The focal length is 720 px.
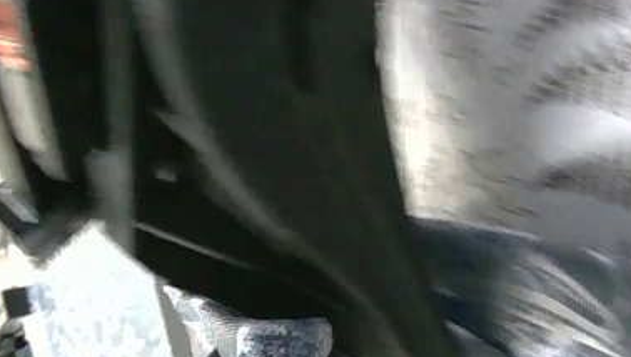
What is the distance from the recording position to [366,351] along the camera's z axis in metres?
0.159

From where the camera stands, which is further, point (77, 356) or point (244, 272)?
point (77, 356)

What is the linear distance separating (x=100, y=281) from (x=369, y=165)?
1.191 ft

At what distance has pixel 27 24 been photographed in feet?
0.281

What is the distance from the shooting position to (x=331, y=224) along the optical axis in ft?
0.426

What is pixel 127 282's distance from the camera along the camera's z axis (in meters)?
0.411

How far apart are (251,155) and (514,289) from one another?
0.074 meters

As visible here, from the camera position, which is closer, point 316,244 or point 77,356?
point 316,244

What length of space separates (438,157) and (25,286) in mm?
609

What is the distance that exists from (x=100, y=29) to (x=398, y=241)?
2.79 inches

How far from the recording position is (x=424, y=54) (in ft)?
0.611

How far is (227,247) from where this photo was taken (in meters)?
0.148

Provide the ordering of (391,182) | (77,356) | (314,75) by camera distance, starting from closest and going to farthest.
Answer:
(314,75) → (391,182) → (77,356)

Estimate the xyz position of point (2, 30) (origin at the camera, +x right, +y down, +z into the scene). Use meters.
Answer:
(-0.038, -0.018, 0.089)

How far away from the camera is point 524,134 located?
163 mm

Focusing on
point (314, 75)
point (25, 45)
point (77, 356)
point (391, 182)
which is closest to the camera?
point (25, 45)

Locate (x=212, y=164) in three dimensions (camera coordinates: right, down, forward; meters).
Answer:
(-0.016, -0.002, 0.110)

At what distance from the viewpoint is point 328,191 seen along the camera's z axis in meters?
0.128

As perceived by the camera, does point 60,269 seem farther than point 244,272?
Yes

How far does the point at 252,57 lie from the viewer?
0.339 ft

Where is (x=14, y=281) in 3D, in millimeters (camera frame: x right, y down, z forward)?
(-316, 107, 731)

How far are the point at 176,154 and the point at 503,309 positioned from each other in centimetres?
7.8
